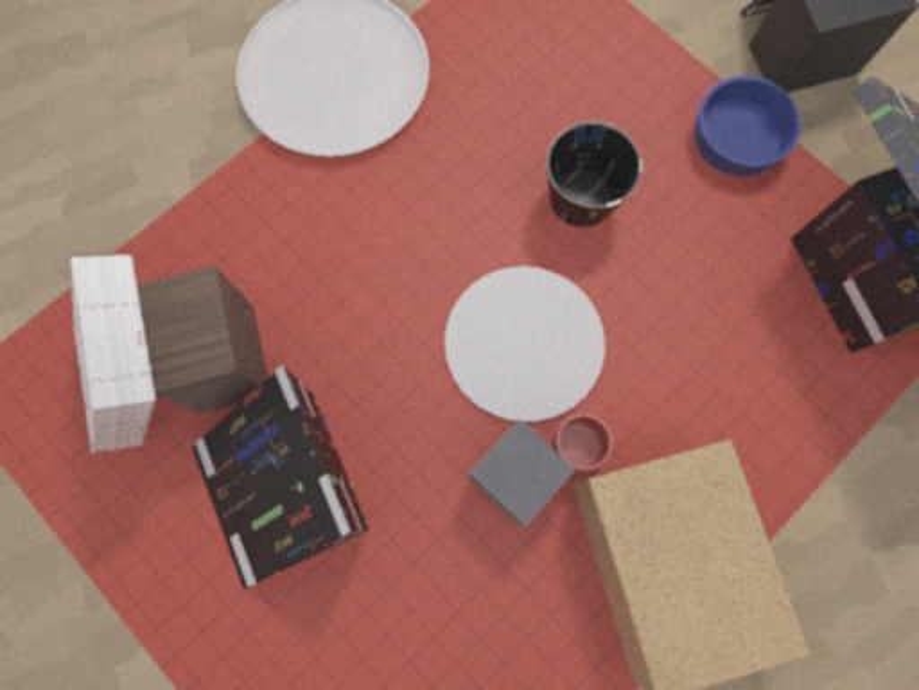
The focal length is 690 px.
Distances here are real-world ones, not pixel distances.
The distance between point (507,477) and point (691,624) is 121 millimeters.
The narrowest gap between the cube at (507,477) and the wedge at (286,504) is 68 millimeters.
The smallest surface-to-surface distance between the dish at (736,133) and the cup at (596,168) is 62 millimeters.
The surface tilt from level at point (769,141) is 1°.
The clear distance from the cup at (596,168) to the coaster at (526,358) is 37 millimeters.
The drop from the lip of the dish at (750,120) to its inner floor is 18 millimeters.
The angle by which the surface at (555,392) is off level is 0°.
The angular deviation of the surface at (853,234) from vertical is 0°.
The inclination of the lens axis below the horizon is 76°.
